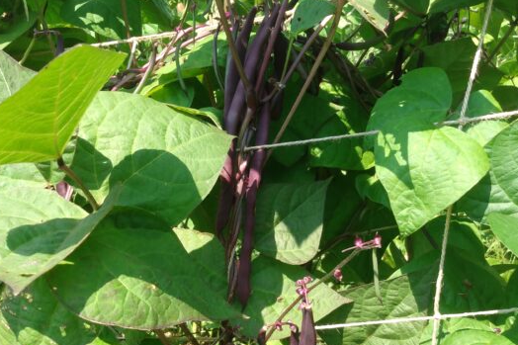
Am I right that the green leaf @ <135, 277> is wider than 4.4 centimetres? Return a boolean. True
